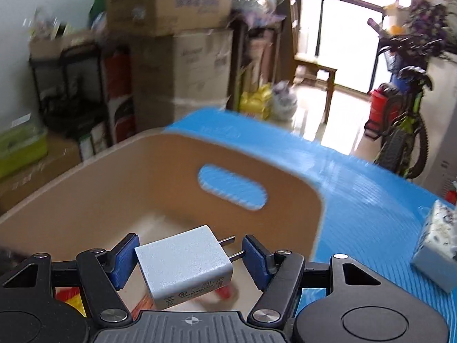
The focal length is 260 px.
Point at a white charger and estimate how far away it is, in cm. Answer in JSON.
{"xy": [184, 265], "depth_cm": 11.2}
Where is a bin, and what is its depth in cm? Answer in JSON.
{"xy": [110, 194], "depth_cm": 26.4}
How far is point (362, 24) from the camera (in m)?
1.98
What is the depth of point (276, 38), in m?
1.58
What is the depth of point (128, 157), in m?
0.27
